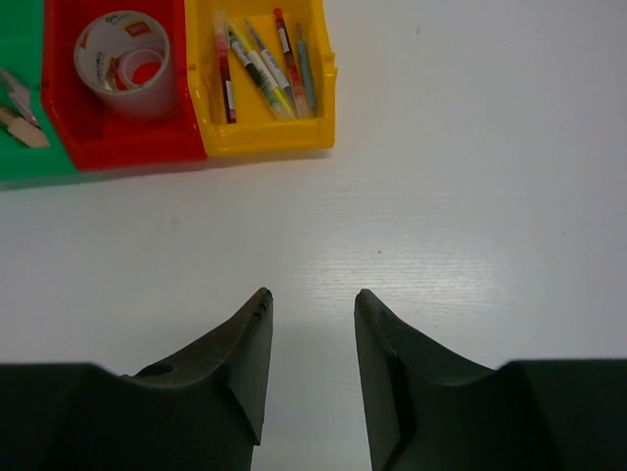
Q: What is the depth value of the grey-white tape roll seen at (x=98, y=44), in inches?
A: Roughly 13.6 in from the viewpoint.
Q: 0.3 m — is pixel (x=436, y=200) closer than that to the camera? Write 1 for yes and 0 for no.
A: 0
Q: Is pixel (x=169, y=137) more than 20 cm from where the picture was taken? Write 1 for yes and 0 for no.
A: 1
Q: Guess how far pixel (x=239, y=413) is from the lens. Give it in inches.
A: Its depth is about 3.3 in.
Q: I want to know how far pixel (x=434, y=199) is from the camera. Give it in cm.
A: It's 37.5 cm away.
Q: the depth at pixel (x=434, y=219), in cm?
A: I'd estimate 37.1 cm.
